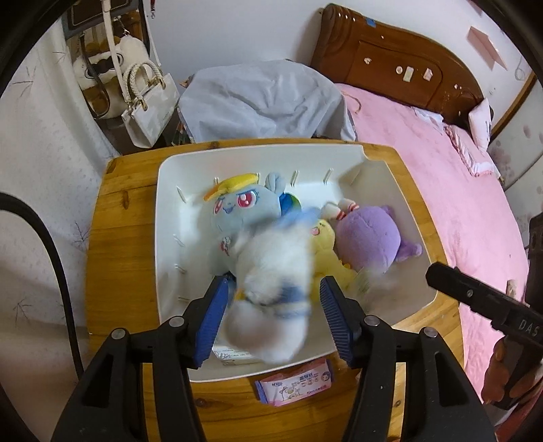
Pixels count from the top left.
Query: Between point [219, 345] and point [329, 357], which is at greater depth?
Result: point [329, 357]
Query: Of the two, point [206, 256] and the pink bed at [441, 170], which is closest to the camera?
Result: point [206, 256]
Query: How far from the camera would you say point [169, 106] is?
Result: 18.7 inches
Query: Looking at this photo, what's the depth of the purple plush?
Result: 9.3 inches
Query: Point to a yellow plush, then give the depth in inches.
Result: [326, 245], 9.3 inches
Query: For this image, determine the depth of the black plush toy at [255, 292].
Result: can't see any black plush toy
